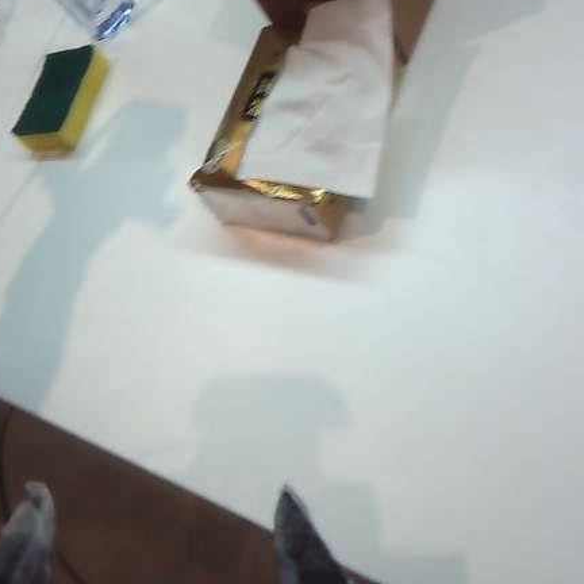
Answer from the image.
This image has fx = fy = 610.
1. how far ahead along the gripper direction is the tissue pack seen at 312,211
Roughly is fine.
11 inches
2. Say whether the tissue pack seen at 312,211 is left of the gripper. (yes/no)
no
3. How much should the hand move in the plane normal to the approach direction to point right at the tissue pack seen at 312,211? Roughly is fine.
right by 2 inches, down by 4 inches
